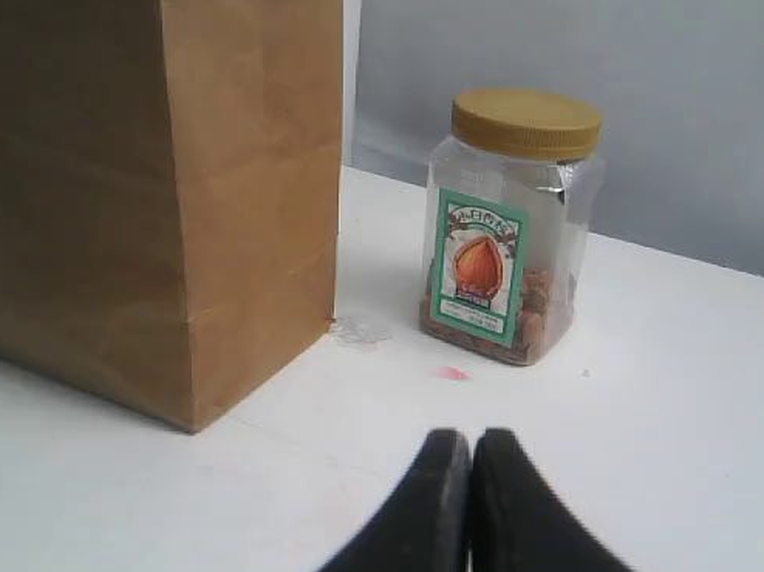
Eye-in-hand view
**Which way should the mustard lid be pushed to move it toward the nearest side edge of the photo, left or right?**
right

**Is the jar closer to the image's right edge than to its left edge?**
yes

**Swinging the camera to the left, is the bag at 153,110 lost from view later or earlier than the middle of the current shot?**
later

